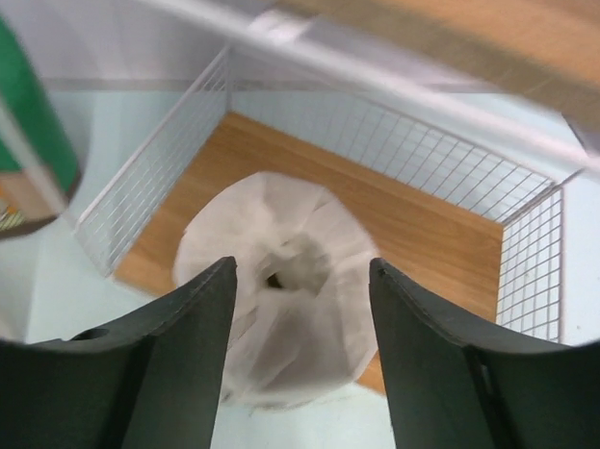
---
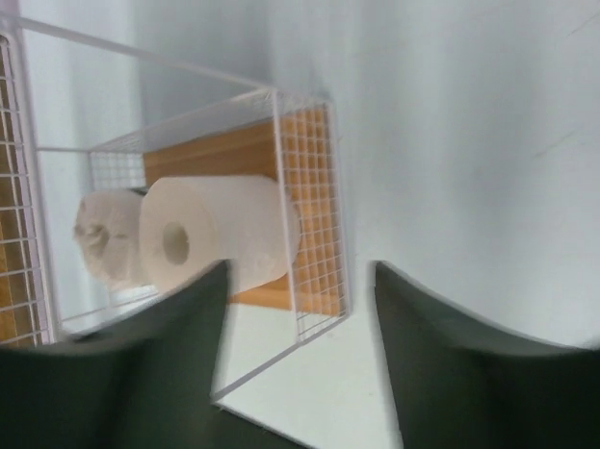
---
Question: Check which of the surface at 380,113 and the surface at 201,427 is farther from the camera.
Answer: The surface at 380,113.

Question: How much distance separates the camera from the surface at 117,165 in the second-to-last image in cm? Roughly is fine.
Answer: 32cm.

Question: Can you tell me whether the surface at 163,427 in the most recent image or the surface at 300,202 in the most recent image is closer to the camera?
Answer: The surface at 163,427 in the most recent image.

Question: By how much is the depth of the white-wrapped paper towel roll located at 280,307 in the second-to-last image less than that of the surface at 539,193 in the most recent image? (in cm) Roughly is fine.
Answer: 8cm.

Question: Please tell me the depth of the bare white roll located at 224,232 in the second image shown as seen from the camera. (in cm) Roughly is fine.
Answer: 29cm.

